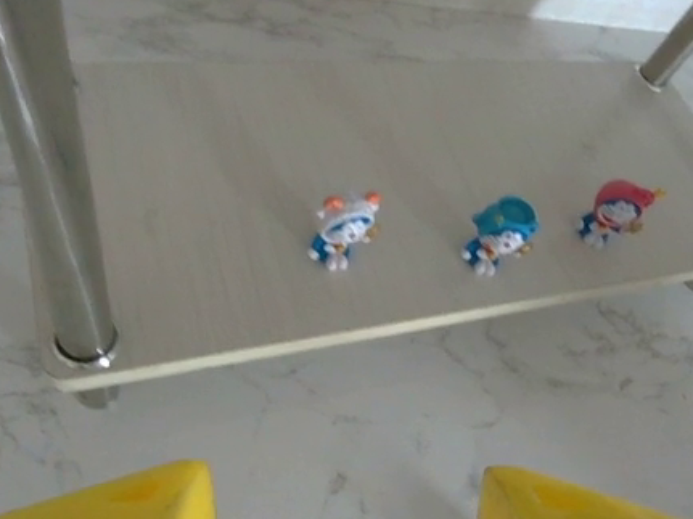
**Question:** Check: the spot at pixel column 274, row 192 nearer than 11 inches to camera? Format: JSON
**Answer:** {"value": false}

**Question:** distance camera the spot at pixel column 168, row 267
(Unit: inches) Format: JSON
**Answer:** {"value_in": 12.6}

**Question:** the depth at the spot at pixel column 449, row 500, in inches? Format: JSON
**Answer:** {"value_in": 14.2}

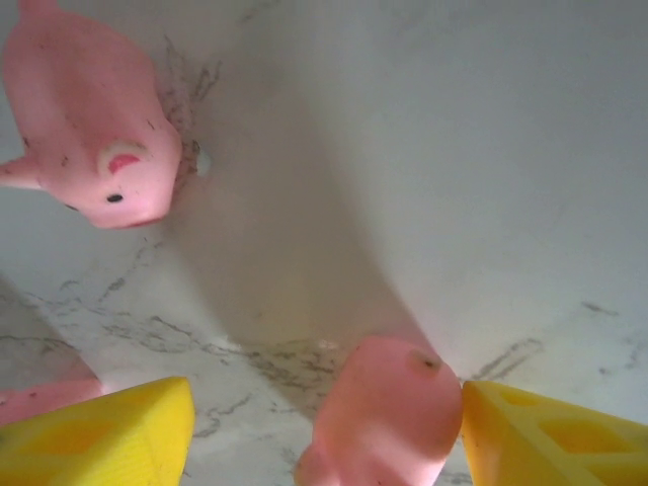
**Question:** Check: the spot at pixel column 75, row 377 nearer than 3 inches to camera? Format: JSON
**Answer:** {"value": false}

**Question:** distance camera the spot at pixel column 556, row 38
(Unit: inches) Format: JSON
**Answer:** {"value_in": 3.2}

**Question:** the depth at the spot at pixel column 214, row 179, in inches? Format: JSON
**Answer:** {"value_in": 4.0}

